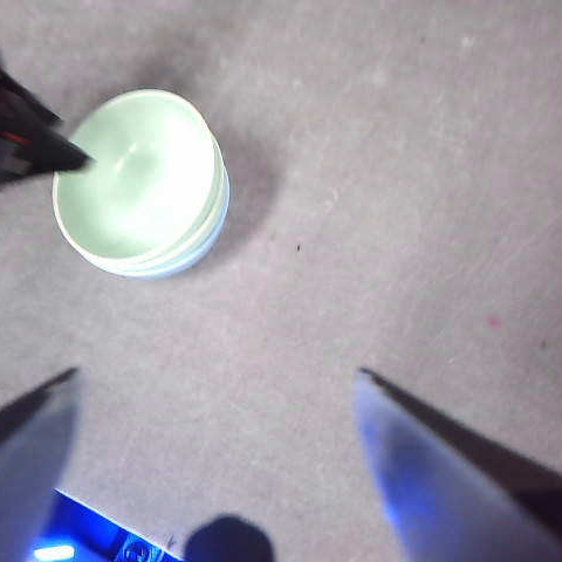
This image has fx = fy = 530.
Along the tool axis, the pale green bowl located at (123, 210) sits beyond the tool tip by 33 cm.
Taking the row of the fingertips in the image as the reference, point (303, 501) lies below it.
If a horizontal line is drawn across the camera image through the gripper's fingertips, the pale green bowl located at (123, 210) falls above it.
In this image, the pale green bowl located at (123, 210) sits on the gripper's left.
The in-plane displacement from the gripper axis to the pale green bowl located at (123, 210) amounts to 8 cm left and 4 cm down.
